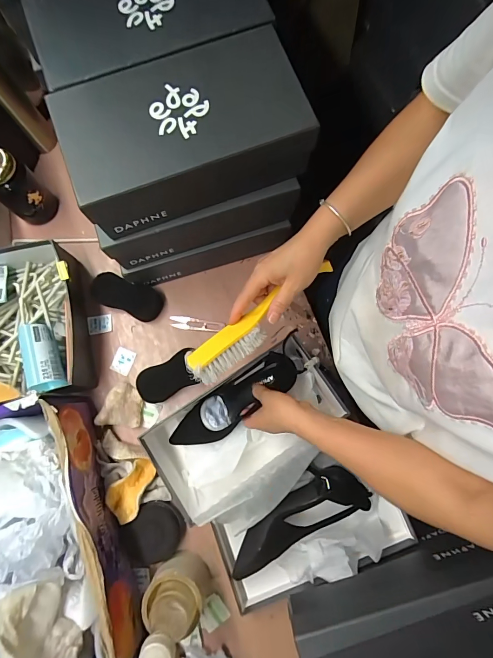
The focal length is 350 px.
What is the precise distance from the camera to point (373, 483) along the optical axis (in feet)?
1.280

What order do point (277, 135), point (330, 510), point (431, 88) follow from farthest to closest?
point (330, 510)
point (277, 135)
point (431, 88)

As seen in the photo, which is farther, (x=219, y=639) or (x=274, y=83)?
(x=219, y=639)

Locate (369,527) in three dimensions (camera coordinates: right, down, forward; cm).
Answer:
(20.5, 33.0, 58.3)

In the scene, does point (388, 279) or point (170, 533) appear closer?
point (388, 279)

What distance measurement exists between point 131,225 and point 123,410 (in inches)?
12.75

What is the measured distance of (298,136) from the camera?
418 millimetres

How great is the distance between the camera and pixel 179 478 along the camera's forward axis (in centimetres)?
60.5

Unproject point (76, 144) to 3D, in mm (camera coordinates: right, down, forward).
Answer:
(-197, -214, 407)

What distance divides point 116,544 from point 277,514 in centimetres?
25.7

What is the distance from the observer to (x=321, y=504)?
0.553 meters

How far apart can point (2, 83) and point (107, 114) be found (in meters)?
0.343

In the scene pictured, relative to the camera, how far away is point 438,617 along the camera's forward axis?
15.75 inches

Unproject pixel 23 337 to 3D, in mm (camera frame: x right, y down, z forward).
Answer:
(-365, 13, 575)

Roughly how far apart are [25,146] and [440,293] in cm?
78.8

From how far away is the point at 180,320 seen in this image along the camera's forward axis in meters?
0.667

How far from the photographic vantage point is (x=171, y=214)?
48.7 cm

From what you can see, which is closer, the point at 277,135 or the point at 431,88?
the point at 431,88

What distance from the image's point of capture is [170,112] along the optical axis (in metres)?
0.418

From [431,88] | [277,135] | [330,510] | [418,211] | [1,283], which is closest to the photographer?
[418,211]

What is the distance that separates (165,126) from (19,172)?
1.148 ft

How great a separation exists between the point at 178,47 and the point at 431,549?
76.6cm

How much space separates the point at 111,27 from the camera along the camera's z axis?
455mm
